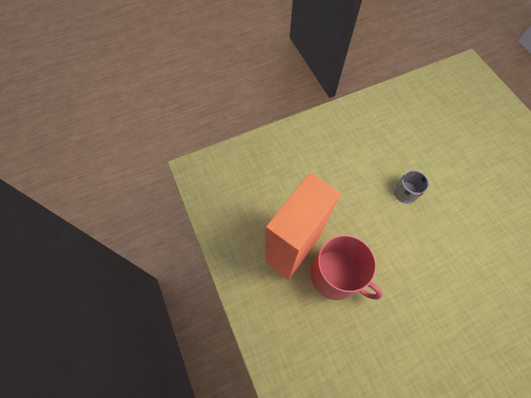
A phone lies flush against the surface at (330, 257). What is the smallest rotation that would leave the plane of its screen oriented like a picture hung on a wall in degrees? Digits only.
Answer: 90
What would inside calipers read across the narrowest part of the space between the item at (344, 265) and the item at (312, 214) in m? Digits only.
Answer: 0.019
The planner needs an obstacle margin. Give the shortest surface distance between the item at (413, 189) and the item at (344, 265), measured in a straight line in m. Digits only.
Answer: 0.170
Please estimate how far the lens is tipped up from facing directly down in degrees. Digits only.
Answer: 24
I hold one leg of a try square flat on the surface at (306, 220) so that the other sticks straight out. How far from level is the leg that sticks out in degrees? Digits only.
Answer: 90
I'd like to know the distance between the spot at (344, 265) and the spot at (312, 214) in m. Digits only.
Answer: 0.236
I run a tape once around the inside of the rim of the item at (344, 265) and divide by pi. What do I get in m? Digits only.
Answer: 0.092
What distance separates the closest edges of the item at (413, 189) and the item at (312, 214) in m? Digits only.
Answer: 0.193
